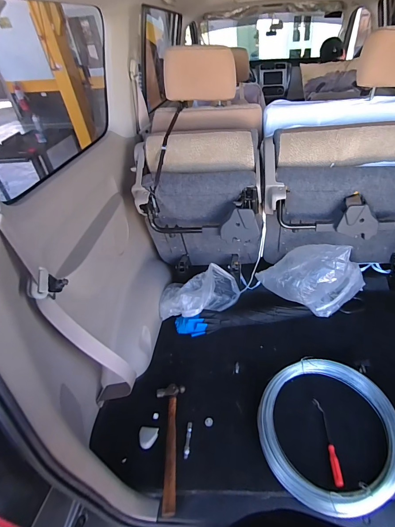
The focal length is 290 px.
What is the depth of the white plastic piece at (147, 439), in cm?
89.8
